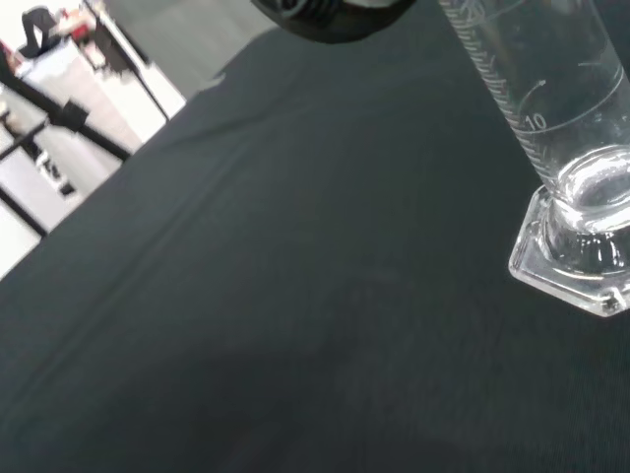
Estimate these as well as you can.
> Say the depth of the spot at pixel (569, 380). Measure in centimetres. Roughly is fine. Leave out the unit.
22
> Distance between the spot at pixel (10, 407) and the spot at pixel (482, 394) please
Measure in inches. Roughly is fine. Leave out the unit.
13
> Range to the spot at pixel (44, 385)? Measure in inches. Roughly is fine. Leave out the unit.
16
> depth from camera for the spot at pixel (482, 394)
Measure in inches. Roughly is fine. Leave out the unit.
9
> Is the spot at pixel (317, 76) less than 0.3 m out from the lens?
nope
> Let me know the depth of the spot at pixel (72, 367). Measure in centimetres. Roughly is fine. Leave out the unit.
41
